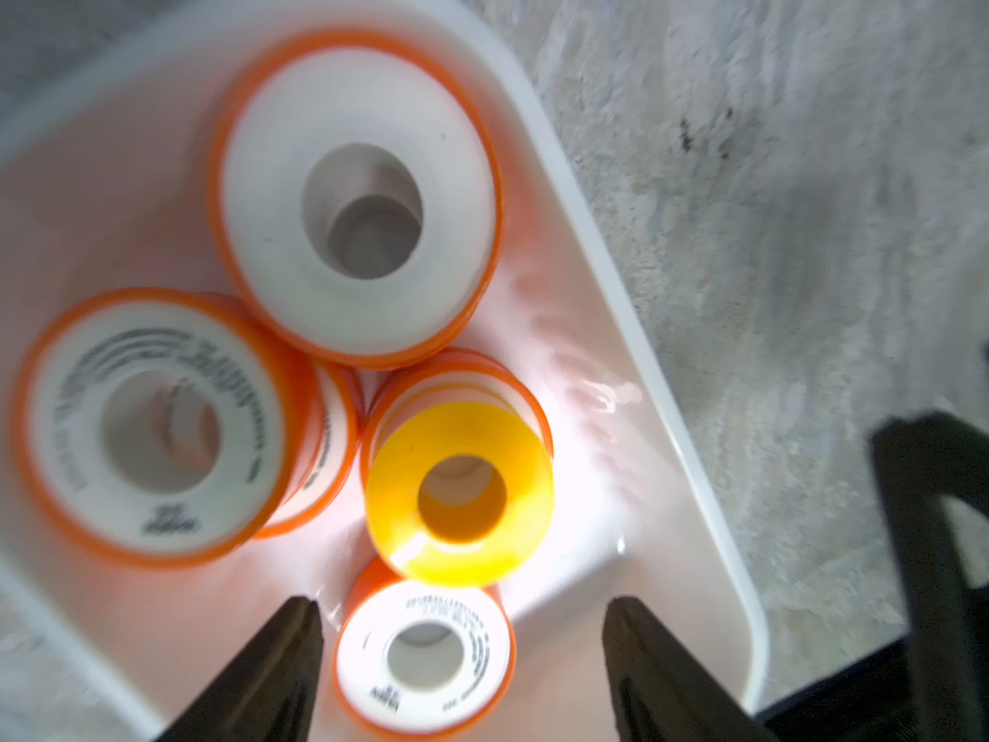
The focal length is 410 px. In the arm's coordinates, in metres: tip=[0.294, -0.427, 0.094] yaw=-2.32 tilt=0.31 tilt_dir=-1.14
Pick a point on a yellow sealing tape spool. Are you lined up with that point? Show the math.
Yellow sealing tape spool: at (452, 545)
Spot straight below the gripper: (449, 527)
Error right in the image ≈ 0.001 m
Error up in the image ≈ -0.005 m
Image right, in the arm's axes = (cos(yaw), sin(yaw)) = (cos(-2.32), sin(-2.32)) = (-0.681, -0.732)
Image up, in the arm's axes = (-sin(yaw), cos(yaw)) = (0.732, -0.681)
Move = error right · image right + error up · image up = 0.001 · (-0.681, -0.732) + (-0.005) · (0.732, -0.681) = (-0.004, 0.003) m
Goal = tip + move = (0.294, -0.427) + (-0.004, 0.003) = (0.290, -0.424) m
Length of the move = √((-0.004)² + 0.003²) = 0.005 m
Lined up (within 0.02 m)? 0.005 < 0.02, so yes
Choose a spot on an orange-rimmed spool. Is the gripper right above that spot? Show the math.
Orange-rimmed spool: at (146, 511)
Spot straight below the gripper: (449, 527)
Error right in the image ≈ -0.082 m
Error up in the image ≈ 0.014 m
Image right, in the arm's axes = (cos(yaw), sin(yaw)) = (cos(-2.32), sin(-2.32)) = (-0.681, -0.732)
Image up, in the arm's axes = (-sin(yaw), cos(yaw)) = (0.732, -0.681)
Move = error right · image right + error up · image up = -0.082 · (-0.681, -0.732) + 0.014 · (0.732, -0.681) = (0.066, 0.050) m
Goal = tip + move = (0.294, -0.427) + (0.066, 0.050) = (0.360, -0.377) m
Length of the move = √(0.066² + 0.050²) = 0.083 m
Lined up (within 0.02 m)? 0.083 ≥ 0.02, so no
